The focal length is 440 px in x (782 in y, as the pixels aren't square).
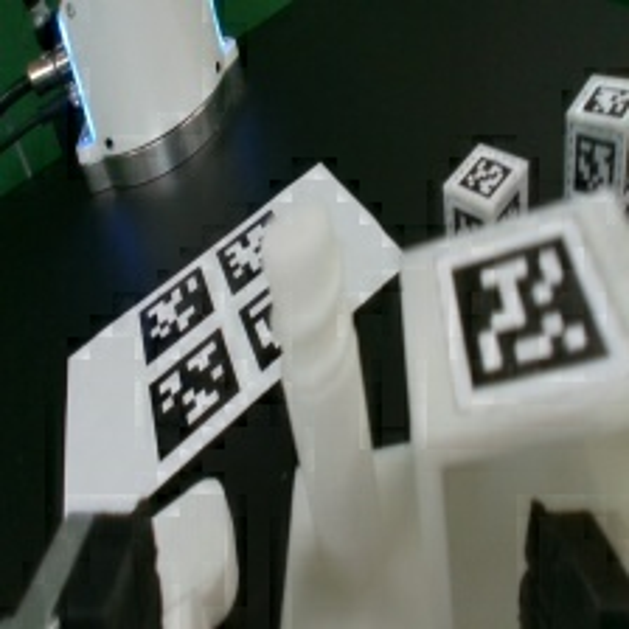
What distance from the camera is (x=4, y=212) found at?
56.6 centimetres

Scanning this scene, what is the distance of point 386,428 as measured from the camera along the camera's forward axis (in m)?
0.211

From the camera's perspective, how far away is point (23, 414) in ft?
1.010

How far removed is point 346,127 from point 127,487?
253mm

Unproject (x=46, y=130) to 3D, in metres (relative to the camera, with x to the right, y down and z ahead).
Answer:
(-0.363, -0.134, 0.592)

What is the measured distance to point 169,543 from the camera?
182mm

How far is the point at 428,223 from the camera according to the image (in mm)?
287

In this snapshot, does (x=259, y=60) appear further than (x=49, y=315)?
Yes

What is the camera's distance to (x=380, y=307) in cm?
25.8

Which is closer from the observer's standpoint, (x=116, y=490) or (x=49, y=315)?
(x=116, y=490)

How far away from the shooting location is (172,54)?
45.2 centimetres

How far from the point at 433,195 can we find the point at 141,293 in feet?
0.737

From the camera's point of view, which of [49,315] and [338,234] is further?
[49,315]

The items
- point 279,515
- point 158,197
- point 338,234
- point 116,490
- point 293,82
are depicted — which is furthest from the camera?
point 293,82

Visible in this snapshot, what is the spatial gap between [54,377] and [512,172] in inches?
12.28

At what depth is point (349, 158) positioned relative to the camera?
369mm

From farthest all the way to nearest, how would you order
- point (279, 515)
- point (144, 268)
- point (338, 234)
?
1. point (144, 268)
2. point (338, 234)
3. point (279, 515)

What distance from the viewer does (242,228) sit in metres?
0.357

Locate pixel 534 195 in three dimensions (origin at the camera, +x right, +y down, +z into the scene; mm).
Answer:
(131, -39, 271)

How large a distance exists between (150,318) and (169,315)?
0.017 metres

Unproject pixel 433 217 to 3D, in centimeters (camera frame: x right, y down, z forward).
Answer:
(7.5, -3.4, 28.9)

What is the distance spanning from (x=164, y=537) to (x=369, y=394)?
103 mm

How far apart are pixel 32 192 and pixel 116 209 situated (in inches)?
8.02
